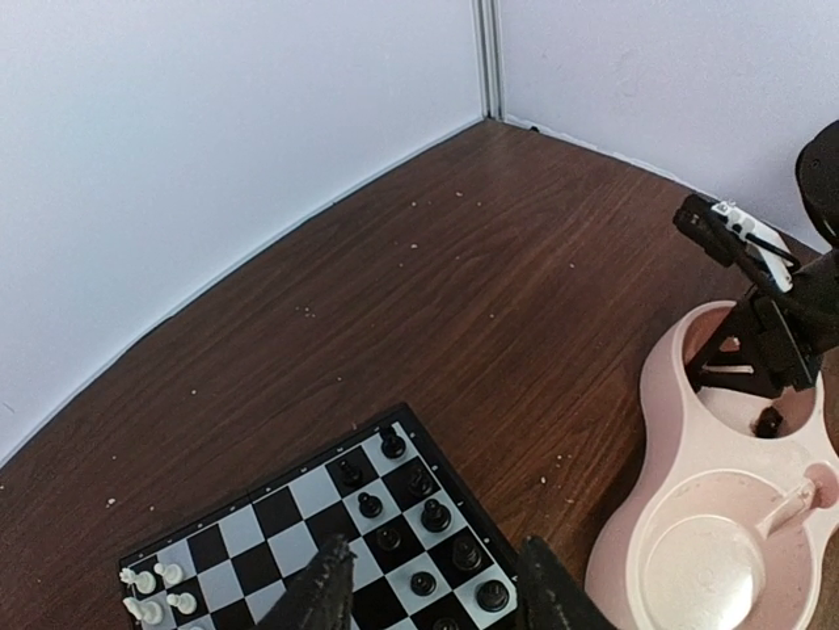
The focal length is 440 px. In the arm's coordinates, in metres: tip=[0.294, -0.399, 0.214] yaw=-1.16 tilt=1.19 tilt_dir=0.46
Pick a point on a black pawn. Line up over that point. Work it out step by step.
Black pawn: at (493, 596)
Going straight down, the gripper lands at: (476, 624)
Gap right in the image ≈ 0.012 m
Gap up in the image ≈ 0.015 m
Image right, in the arm's axes = (cos(yaw), sin(yaw)) = (cos(-1.16), sin(-1.16)) = (0.399, -0.917)
Image up, in the arm's axes = (-sin(yaw), cos(yaw)) = (0.917, 0.399)
Move = gap right × image right + gap up × image up = 0.012 × (0.399, -0.917) + 0.015 × (0.917, 0.399) = (0.019, -0.005) m
Target = tip + move = (0.294, -0.399) + (0.019, -0.005) = (0.313, -0.404) m
Distance to move = √(0.019² + (-0.005)²) = 0.01965 m
Already lined up (within 0.02 m)? 0.01965 < 0.02, so yes
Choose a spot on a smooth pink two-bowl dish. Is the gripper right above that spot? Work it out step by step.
Smooth pink two-bowl dish: at (715, 544)
Going straight down, the gripper lands at: (476, 624)
Gap right in the image ≈ 0.166 m
Gap up in the image ≈ 0.028 m
Image right, in the arm's axes = (cos(yaw), sin(yaw)) = (cos(-1.16), sin(-1.16)) = (0.399, -0.917)
Image up, in the arm's axes = (-sin(yaw), cos(yaw)) = (0.917, 0.399)
Move = gap right × image right + gap up × image up = 0.166 × (0.399, -0.917) + 0.028 × (0.917, 0.399) = (0.092, -0.141) m
Target = tip + move = (0.294, -0.399) + (0.092, -0.141) = (0.386, -0.540) m
Distance to move = √(0.092² + (-0.141)²) = 0.168 m
Lined up (within 0.02 m)? 0.168 ≥ 0.02, so no
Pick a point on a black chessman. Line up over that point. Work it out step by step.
Black chessman: at (391, 442)
Going straight down, the gripper lands at: (476, 624)
Gap right in the image ≈ -0.054 m
Gap up in the image ≈ 0.123 m
Image right, in the arm's axes = (cos(yaw), sin(yaw)) = (cos(-1.16), sin(-1.16)) = (0.399, -0.917)
Image up, in the arm's axes = (-sin(yaw), cos(yaw)) = (0.917, 0.399)
Move = gap right × image right + gap up × image up = -0.054 × (0.399, -0.917) + 0.123 × (0.917, 0.399) = (0.091, 0.099) m
Target = tip + move = (0.294, -0.399) + (0.091, 0.099) = (0.385, -0.300) m
Distance to move = √(0.091² + 0.099²) = 0.134 m
Already lined up (within 0.02 m)? 0.134 ≥ 0.02, so no
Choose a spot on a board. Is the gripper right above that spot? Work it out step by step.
Board: at (243, 551)
Going straight down, the gripper lands at: (476, 624)
Gap right in the image ≈ -0.162 m
Gap up in the image ≈ 0.040 m
Image right, in the arm's axes = (cos(yaw), sin(yaw)) = (cos(-1.16), sin(-1.16)) = (0.399, -0.917)
Image up, in the arm's axes = (-sin(yaw), cos(yaw)) = (0.917, 0.399)
Move = gap right × image right + gap up × image up = -0.162 × (0.399, -0.917) + 0.040 × (0.917, 0.399) = (-0.028, 0.165) m
Target = tip + move = (0.294, -0.399) + (-0.028, 0.165) = (0.266, -0.234) m
Distance to move = √((-0.028)² + 0.165²) = 0.167 m
Lined up (within 0.02 m)? 0.167 ≥ 0.02, so no
